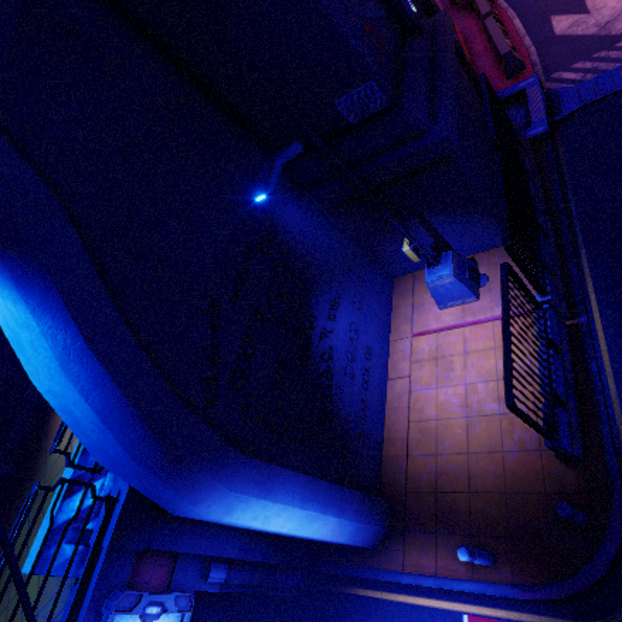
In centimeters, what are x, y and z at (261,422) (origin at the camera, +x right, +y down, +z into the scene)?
(-79, 183, 804)

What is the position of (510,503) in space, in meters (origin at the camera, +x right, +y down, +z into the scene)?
(3.58, 3.38, 8.17)

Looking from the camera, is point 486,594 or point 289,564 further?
point 289,564

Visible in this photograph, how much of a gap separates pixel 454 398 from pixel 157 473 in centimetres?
603

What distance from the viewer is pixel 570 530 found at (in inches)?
291

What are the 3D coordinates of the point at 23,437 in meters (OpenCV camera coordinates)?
(-7.12, 3.05, 12.62)

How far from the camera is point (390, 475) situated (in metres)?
10.1

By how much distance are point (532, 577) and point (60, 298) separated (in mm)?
8118

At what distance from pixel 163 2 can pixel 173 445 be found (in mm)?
6849

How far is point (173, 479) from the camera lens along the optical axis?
21.7 ft

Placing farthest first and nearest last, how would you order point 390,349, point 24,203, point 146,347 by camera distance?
point 390,349 → point 146,347 → point 24,203

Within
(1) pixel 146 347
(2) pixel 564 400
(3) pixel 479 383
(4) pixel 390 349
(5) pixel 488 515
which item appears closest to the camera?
(1) pixel 146 347

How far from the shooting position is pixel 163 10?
727cm

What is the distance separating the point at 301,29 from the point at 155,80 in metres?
2.67

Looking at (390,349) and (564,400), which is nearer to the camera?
(564,400)

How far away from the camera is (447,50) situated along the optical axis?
8822 millimetres

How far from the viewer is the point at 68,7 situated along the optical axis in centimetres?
679

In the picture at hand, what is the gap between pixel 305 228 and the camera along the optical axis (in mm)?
9983

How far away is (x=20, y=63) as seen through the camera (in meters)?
6.15

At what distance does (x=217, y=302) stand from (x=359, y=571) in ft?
20.3

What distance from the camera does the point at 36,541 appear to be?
796cm

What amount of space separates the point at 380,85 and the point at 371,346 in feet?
19.3

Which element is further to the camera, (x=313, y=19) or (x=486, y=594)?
(x=486, y=594)
